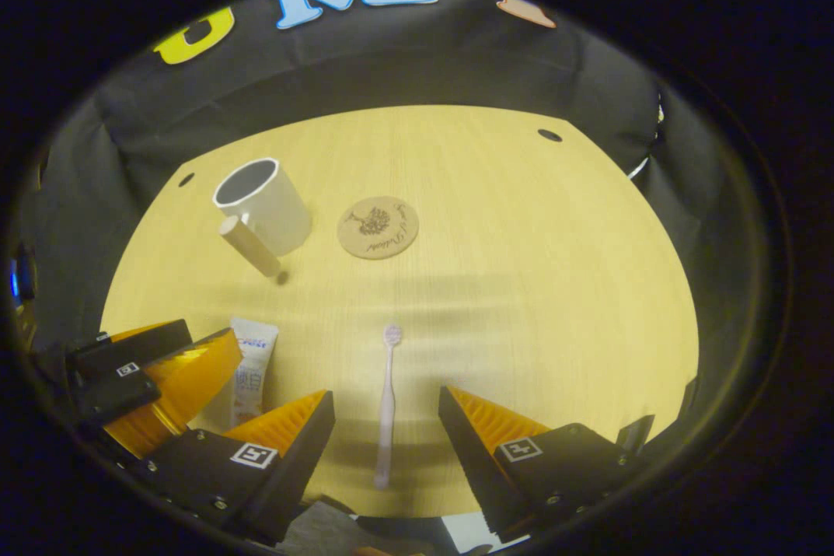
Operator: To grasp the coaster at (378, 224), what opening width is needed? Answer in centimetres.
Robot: Around 9 cm
